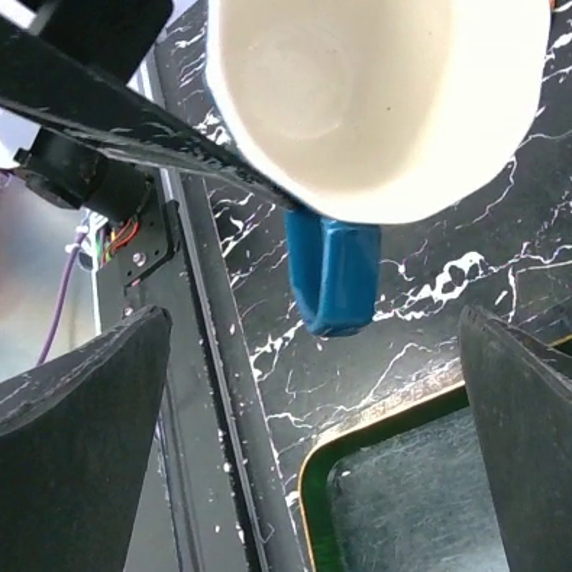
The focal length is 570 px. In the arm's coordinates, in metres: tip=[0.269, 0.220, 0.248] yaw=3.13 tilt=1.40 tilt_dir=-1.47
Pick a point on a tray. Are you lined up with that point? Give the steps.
Tray: pixel (396, 497)
Where the gripper would land if lowered straight down: (317, 324)
Offset right in the image ≈ -0.087 m (measured in the arm's xy plane; from this camera angle, the point appears right of the landing spot)
Offset up in the image ≈ -0.022 m
Image right, in the arm's axes = (cos(yaw), sin(yaw)) = (cos(3.13), sin(3.13)) = (-1.000, 0.012)
Image up, in the arm's axes = (-sin(yaw), cos(yaw)) = (-0.012, -1.000)
Move = offset right × image right + offset up × image up = -0.087 × (-1.000, 0.012) + (-0.022) × (-0.012, -1.000) = (0.087, 0.021) m
New position = tip + move = (0.269, 0.220) + (0.087, 0.021) = (0.356, 0.241) m
Length of the move = √(0.087² + 0.021²) = 0.089 m
Lined up (within 0.02 m)? 0.089 ≥ 0.02, so no
